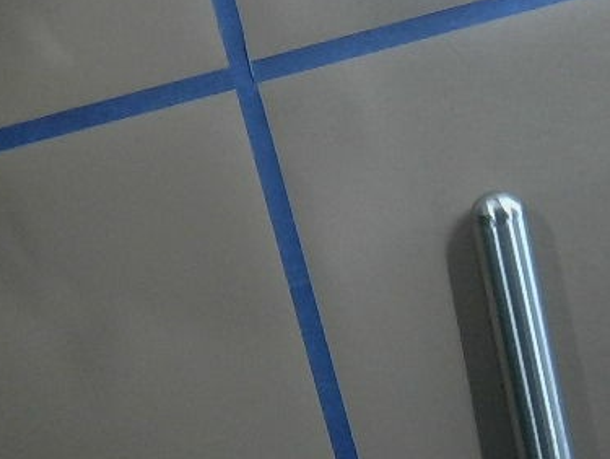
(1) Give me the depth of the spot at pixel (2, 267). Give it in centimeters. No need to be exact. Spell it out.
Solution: thirty-four centimetres
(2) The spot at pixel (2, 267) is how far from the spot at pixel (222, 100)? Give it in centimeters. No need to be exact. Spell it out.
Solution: twelve centimetres
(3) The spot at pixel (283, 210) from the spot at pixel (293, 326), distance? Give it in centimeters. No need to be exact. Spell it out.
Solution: five centimetres
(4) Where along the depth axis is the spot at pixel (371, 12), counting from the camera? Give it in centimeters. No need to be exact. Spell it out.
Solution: thirty-two centimetres
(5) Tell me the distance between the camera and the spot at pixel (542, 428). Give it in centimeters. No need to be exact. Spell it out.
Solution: thirty-two centimetres
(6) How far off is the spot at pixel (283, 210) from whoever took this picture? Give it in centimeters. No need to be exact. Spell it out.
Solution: thirty-three centimetres
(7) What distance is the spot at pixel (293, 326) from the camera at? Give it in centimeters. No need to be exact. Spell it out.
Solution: thirty-four centimetres
